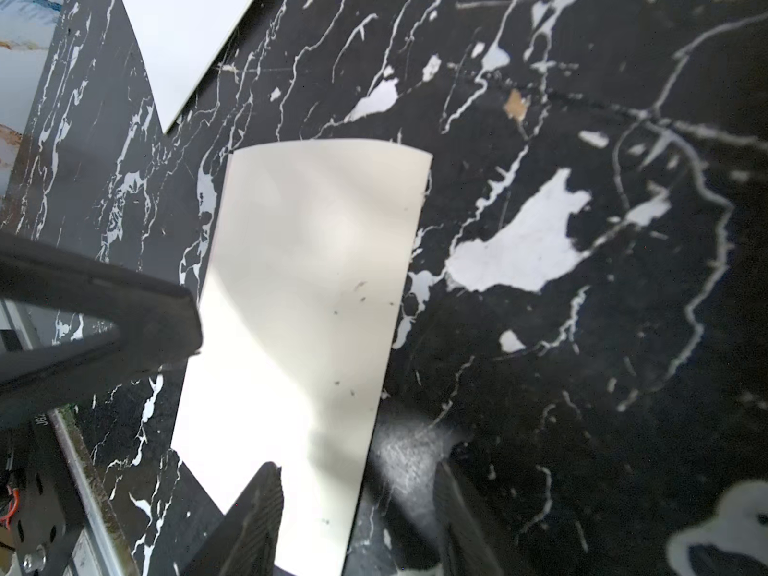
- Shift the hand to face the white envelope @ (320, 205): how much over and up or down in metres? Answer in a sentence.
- Relative to where the gripper currently aims, the white envelope @ (320, 205) lies 0.017 m left and 0.059 m up.
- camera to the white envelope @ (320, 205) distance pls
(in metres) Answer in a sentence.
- The estimated depth of the white envelope @ (320, 205) from the camera is 0.129 m.
